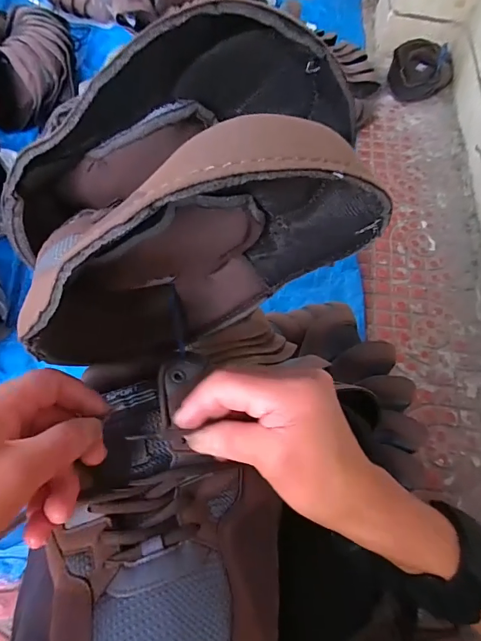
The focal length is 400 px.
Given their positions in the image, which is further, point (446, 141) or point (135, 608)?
point (446, 141)

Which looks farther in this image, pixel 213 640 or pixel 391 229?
pixel 391 229

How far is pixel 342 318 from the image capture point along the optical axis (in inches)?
23.88

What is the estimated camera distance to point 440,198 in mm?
1044

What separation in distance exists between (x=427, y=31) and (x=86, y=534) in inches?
61.67

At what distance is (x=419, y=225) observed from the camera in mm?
1023

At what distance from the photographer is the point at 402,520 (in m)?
0.201

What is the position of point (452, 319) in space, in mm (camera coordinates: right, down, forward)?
(472, -3, 898)

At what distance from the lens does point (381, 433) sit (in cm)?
51.2

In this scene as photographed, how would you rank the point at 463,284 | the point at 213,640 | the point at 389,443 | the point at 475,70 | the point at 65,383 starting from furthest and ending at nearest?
the point at 475,70 > the point at 463,284 > the point at 389,443 > the point at 65,383 > the point at 213,640

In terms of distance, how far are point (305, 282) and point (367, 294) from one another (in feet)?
0.500

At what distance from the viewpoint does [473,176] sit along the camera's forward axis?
1034 millimetres

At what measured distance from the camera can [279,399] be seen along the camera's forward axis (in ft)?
0.624

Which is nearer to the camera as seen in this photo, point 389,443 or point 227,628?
point 227,628

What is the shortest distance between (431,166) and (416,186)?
0.079 meters

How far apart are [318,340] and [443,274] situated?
511 mm

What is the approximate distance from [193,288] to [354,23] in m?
1.413

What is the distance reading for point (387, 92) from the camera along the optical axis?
120.6 cm

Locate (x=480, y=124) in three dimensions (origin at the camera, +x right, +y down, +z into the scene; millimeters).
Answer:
(614, -502, 1032)

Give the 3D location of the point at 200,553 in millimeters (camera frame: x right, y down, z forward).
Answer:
(-21, 121, 209)

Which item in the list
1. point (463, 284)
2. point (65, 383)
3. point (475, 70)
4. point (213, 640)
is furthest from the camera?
point (475, 70)

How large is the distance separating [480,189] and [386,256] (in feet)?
0.994

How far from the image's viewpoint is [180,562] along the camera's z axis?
0.205 metres
